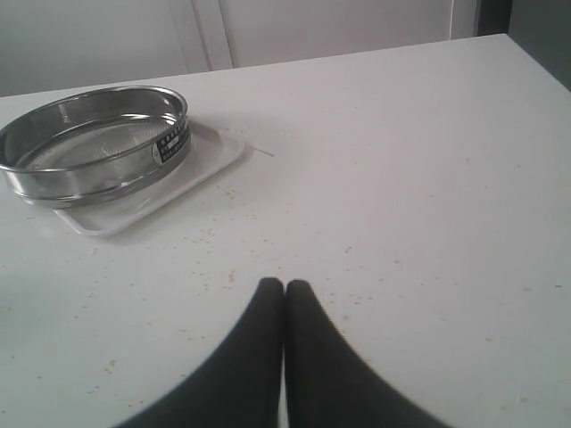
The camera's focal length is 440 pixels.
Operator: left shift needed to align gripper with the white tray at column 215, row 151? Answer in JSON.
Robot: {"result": true}
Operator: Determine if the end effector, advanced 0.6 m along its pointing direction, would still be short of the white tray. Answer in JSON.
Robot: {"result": false}
